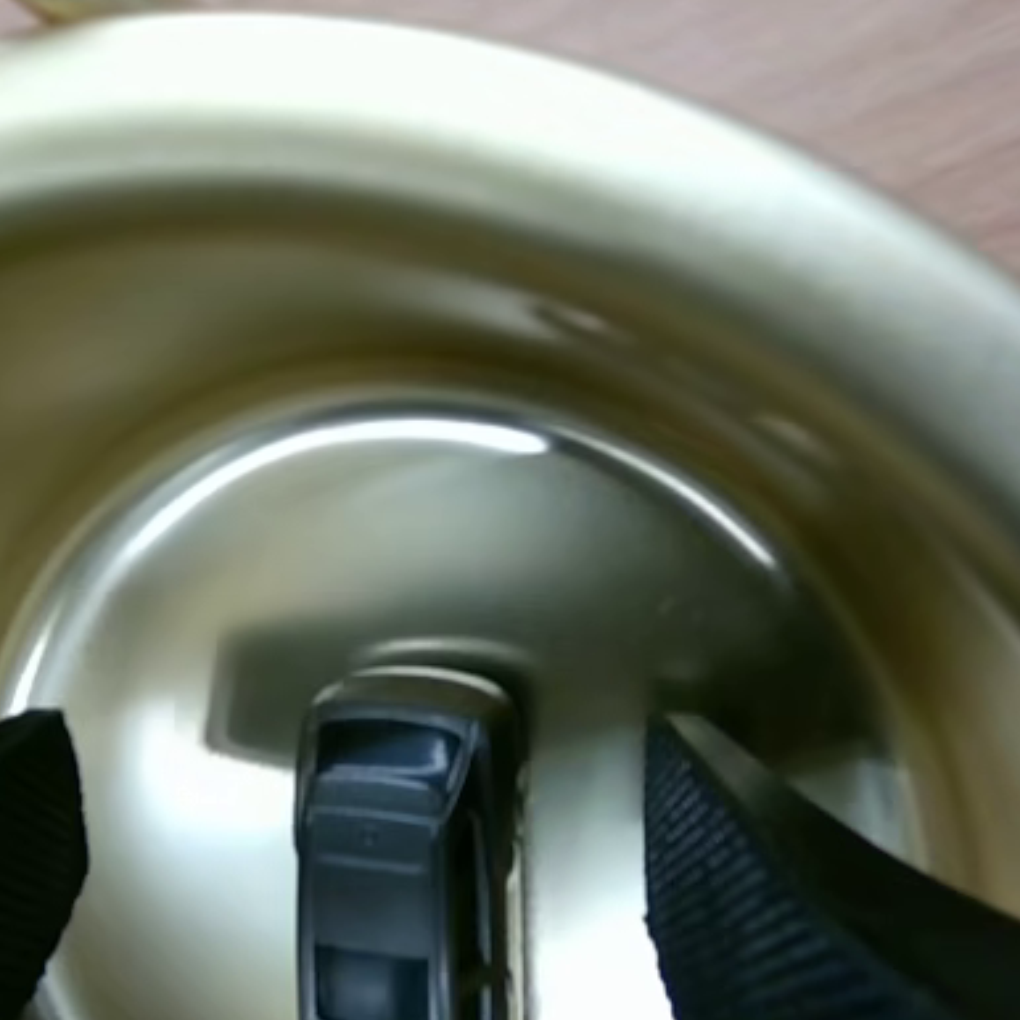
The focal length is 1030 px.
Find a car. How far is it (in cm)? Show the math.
Pixel: (397, 889)
Edges: (298, 884), (509, 881)
Apparent size = sqrt((509 - 298)^2 + (884 - 881)^2) = 211 px
True size: about 2.5 cm
Depth = focal length * true size / apparent size = 1030 * 2.5 / 211 = 12.2 cm
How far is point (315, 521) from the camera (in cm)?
13.4
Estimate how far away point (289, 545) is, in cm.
13.5
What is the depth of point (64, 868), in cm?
10.9
